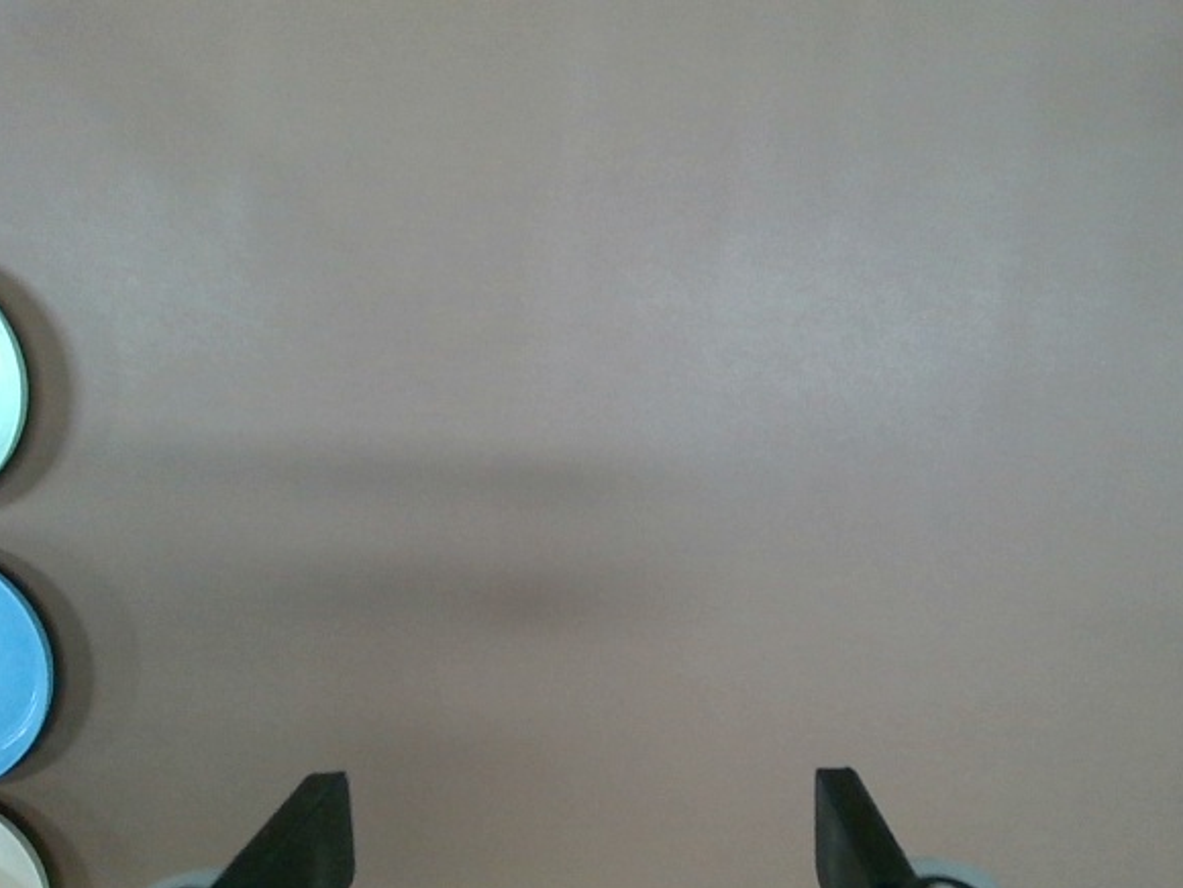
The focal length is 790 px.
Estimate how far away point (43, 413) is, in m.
0.586
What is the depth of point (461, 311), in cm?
56.7
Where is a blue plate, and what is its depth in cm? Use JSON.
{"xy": [13, 642], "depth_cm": 59.5}
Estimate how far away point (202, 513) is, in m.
0.591
